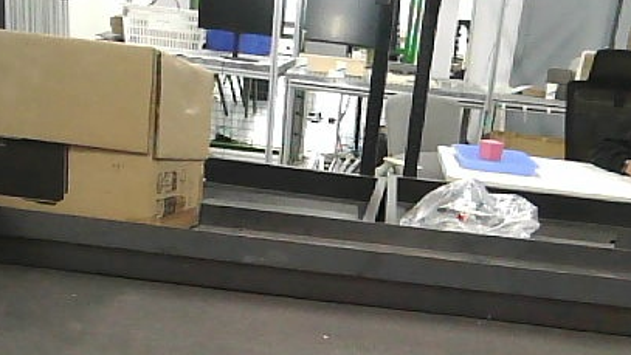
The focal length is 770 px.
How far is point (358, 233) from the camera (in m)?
1.195
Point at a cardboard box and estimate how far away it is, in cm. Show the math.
Location: (89, 127)
Opposite edges: (24, 207), (43, 36)
Span in pixels = sqrt((43 - 24)^2 + (207 - 36)^2) = 172 px
Physical span: about 21.4 cm
Depth = focal length * physical span / span in pixels = 770 * 21.4 / 172 = 95.8 cm
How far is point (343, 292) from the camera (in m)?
0.982
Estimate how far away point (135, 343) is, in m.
0.817
